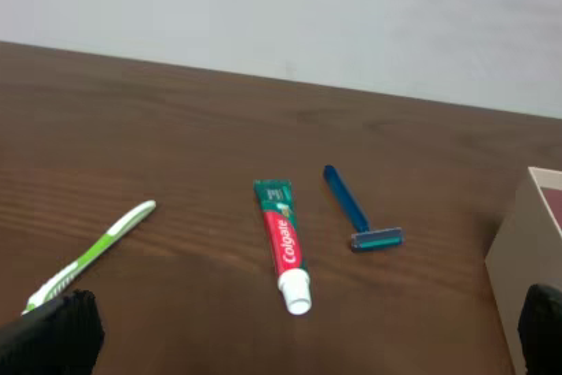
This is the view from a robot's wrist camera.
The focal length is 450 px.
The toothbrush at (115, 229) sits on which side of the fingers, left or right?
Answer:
left
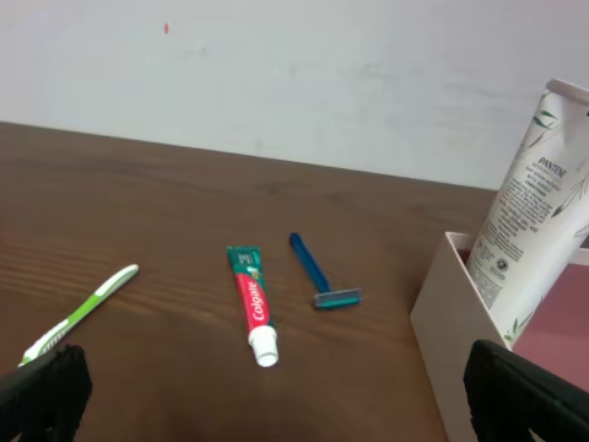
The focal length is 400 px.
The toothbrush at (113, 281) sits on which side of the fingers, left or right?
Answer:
left
